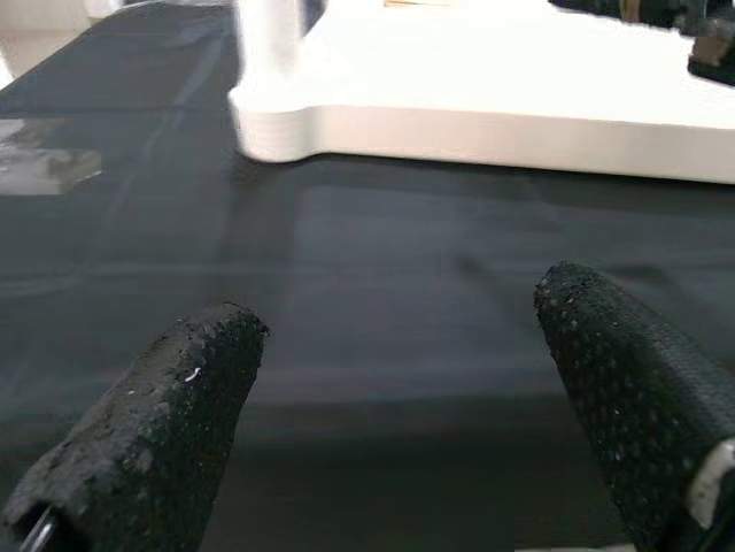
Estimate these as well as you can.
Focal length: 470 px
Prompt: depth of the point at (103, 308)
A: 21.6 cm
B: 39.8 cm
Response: A

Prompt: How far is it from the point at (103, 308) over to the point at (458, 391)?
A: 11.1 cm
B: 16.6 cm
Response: B

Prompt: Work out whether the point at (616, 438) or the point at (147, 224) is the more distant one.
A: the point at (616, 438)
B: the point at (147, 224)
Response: B

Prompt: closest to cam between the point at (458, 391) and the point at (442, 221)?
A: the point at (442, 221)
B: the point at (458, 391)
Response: B

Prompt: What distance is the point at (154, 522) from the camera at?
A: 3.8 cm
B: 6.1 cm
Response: B

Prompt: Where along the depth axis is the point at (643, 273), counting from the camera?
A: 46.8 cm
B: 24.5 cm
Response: B

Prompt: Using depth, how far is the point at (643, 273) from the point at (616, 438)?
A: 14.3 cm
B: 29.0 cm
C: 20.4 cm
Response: C

